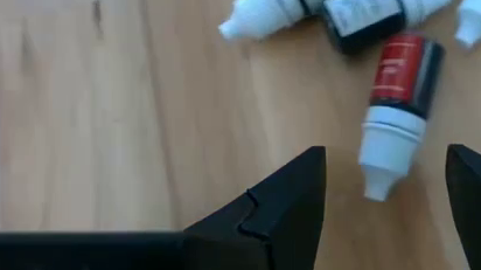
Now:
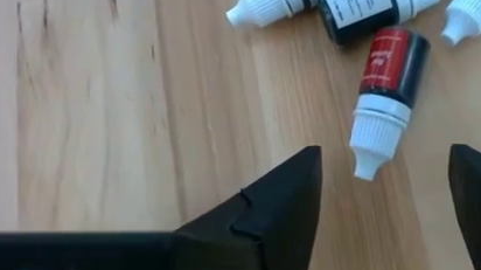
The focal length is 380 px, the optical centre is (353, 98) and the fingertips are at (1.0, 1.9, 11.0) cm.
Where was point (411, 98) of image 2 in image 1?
[426, 110]
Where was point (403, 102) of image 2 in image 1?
[417, 114]
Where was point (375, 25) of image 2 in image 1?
[383, 31]
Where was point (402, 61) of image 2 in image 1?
[415, 69]
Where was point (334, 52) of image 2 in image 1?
[339, 61]
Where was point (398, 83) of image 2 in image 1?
[412, 94]
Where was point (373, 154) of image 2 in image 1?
[385, 171]
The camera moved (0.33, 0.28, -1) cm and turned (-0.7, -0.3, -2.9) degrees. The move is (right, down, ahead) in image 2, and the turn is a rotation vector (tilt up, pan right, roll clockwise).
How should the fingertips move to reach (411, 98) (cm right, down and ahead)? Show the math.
Match in image 1: (426, 110)
Lens distortion: small
Corrected for the turn = (426, 110) rotated by (0.7, 0.3, 2.9) degrees = (427, 109)
Disparity in x = 427 - 411 = 16 px
Pixels from centre = 427 - 353 = 74 px
Depth = (focal length × move right - pixels from centre × move ahead) / disparity = (380 × 0.33 - 74 × (-1)) / 16 = (125.4 - (-74)) / 16 = 199.4 / 16 = 12.5 cm
Right of the camera = (x - centre x) × depth / focal length = (411 - 353) × 12.5 / 380 = 1.9 cm
Down from the camera = (y - centre y) × depth / focal length = (98 - 98) × 12.5 / 380 = 0.0 cm
From the fingertips = (right, down, depth) - fingertips = (1.9, 0.0, 12.5) - (1.0, 1.9, 11.0) = (0.9, -1.9, 1.5) cm
Between the fingers? no
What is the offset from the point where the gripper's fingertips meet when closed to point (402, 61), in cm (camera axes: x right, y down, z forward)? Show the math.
Match in image 1: (415, 69)
Lens distortion: small
Corrected for the turn = (415, 69) rotated by (0.7, 0.3, 2.9) degrees = (419, 68)
Disparity in x = 419 - 402 = 17 px
Pixels from centre = 419 - 353 = 66 px
Depth = (focal length × move right - pixels from centre × move ahead) / disparity = (380 × 0.33 - 66 × (-1)) / 17 = (125.4 - (-66)) / 17 = 191.4 / 17 = 11.3 cm
Right of the camera = (x - centre x) × depth / focal length = (402 - 353) × 11.3 / 380 = 1.5 cm
Down from the camera = (y - centre y) × depth / focal length = (61 - 98) × 11.3 / 380 = -1.1 cm
From the fingertips = (right, down, depth) - fingertips = (1.5, -1.1, 11.3) - (1.0, 1.9, 11.0) = (0.5, -3.0, 0.3) cm
Between the fingers? no
